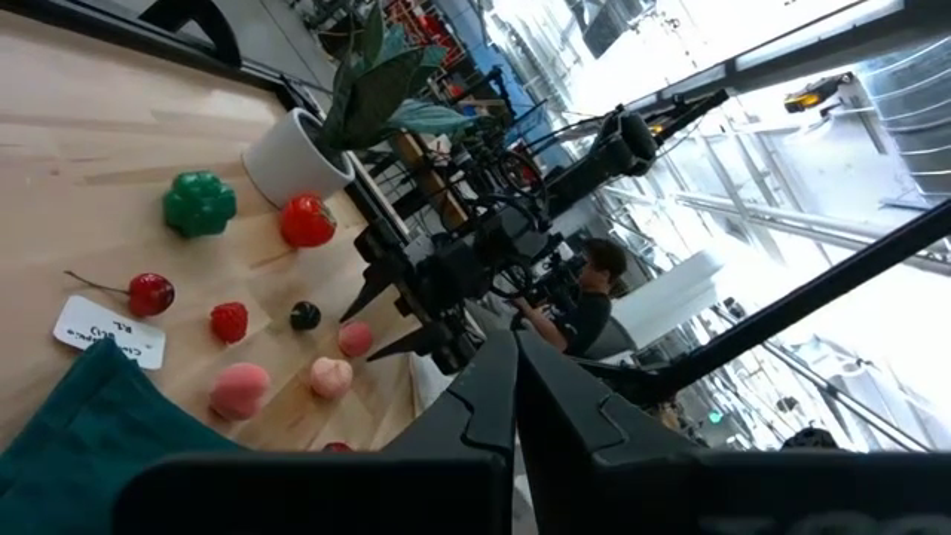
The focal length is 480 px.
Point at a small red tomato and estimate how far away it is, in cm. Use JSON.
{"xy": [229, 314], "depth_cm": 32.2}
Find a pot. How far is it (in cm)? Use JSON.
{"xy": [294, 165], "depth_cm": 49.3}
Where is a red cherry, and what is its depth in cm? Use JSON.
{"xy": [150, 292], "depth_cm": 27.4}
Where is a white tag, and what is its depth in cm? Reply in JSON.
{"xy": [86, 321], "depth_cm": 24.6}
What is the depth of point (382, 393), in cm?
47.8
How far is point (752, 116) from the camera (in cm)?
348.6
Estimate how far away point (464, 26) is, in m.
4.340
